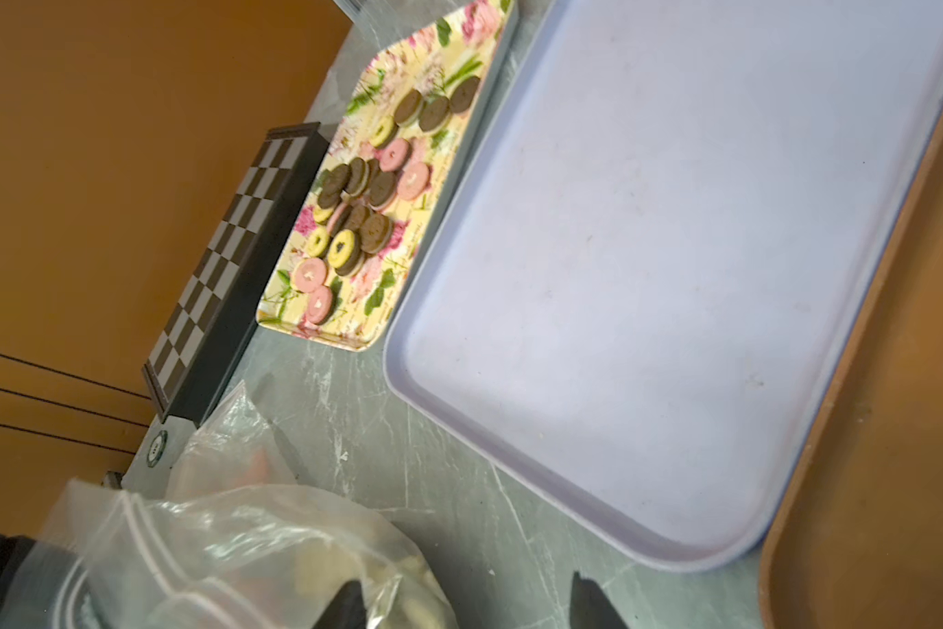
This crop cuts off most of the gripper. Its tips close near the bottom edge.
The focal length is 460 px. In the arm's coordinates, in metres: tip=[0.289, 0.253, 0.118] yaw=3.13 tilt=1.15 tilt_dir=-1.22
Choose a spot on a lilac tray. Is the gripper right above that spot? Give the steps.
Lilac tray: at (621, 327)
Where the gripper would land: (648, 624)
Error right in the image ≈ 0.012 m (as if seen from straight overhead; perspective puts the point's pixel left of the landing spot)
Error up in the image ≈ 0.107 m
Image right, in the arm's axes = (cos(yaw), sin(yaw)) = (cos(3.13), sin(3.13)) = (-1.000, 0.012)
Image up, in the arm's axes = (-sin(yaw), cos(yaw)) = (-0.012, -1.000)
Move = error right * image right + error up * image up = 0.012 * (-1.000, 0.012) + 0.107 * (-0.012, -1.000) = (-0.013, -0.107) m
Goal = tip + move = (0.289, 0.253) + (-0.013, -0.107) = (0.276, 0.146) m
Length of the move = sqrt((-0.013)^2 + (-0.107)^2) = 0.108 m
Lined up (within 0.02 m)? 0.108 >= 0.02, so no
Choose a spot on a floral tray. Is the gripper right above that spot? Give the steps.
Floral tray: at (452, 53)
Where the gripper would land: (648, 624)
Error right in the image ≈ -0.085 m
Error up in the image ≈ 0.409 m
Image right, in the arm's axes = (cos(yaw), sin(yaw)) = (cos(3.13), sin(3.13)) = (-1.000, 0.012)
Image up, in the arm's axes = (-sin(yaw), cos(yaw)) = (-0.012, -1.000)
Move = error right * image right + error up * image up = -0.085 * (-1.000, 0.012) + 0.409 * (-0.012, -1.000) = (0.080, -0.410) m
Goal = tip + move = (0.289, 0.253) + (0.080, -0.410) = (0.369, -0.157) m
Length of the move = sqrt(0.080^2 + (-0.410)^2) = 0.418 m
Lined up (within 0.02 m)? 0.418 >= 0.02, so no
